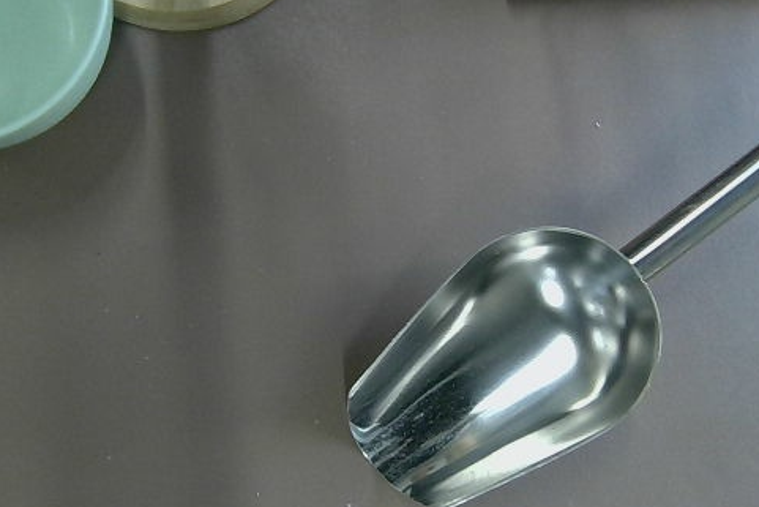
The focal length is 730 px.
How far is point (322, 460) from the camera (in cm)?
35.1
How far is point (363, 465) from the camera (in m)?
0.35
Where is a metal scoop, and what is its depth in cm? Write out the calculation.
Pixel: (530, 351)
Edge pixels: (523, 232), (654, 364)
Size in pixels = √((654 - 523)² + (364 - 232)²) = 186 px
Real size ≈ 8.3 cm
Depth = focal length · real size / size in pixels = 730 · 8.3 / 186 = 32.6 cm
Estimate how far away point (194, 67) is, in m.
0.36
